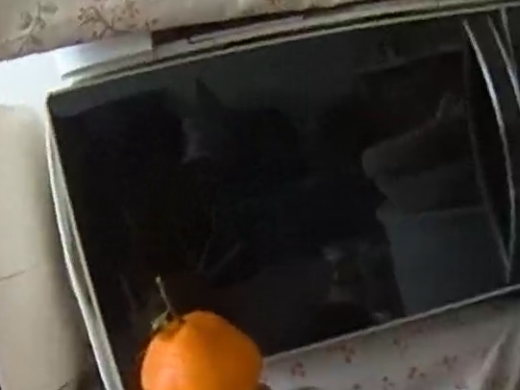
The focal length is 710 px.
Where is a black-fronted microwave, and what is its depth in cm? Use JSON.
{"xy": [309, 182], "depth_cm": 55.7}
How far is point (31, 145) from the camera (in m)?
0.604
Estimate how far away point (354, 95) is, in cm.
55.2
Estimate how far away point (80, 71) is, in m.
0.487
